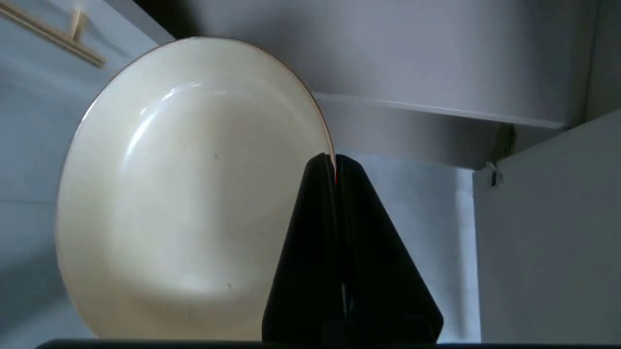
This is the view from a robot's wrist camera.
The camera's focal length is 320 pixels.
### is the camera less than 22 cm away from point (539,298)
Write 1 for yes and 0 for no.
0

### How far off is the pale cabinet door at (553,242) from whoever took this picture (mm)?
357 mm.

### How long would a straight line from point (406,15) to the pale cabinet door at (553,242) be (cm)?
31.5 cm.

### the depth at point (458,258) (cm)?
71.5 cm.

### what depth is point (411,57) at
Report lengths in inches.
14.8 in.

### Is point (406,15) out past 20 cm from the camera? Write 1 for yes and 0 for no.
1

